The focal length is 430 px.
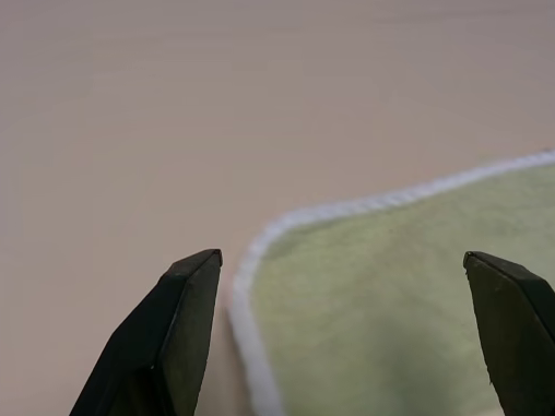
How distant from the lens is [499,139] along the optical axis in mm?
299

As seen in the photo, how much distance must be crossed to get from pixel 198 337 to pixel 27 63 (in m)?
0.34

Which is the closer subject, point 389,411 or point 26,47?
point 389,411

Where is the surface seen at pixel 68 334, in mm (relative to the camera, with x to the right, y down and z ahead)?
(-90, 55, 189)

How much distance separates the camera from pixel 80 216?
9.34 inches

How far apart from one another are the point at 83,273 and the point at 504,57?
0.39 m

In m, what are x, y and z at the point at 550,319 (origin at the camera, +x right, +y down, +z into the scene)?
(0.053, 0.022, 0.079)

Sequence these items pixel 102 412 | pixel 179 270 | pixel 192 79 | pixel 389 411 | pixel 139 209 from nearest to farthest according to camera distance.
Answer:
pixel 102 412 < pixel 179 270 < pixel 389 411 < pixel 139 209 < pixel 192 79

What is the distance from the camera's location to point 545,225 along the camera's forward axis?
0.756 ft

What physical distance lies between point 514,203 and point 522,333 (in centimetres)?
18.7

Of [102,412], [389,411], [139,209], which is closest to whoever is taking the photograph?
[102,412]

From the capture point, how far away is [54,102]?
0.31 m

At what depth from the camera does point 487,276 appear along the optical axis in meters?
0.10

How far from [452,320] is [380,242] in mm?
54

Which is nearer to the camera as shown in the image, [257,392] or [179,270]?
[179,270]

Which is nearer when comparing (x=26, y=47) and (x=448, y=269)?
(x=448, y=269)

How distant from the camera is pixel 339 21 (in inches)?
16.88

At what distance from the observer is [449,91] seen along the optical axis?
342mm

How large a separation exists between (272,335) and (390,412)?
0.190ft

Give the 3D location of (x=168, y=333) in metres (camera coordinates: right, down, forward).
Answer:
(-0.020, 0.024, 0.081)

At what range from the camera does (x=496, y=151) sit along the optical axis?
288 millimetres

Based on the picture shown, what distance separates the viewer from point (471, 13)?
459 millimetres

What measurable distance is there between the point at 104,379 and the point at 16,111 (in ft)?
0.95
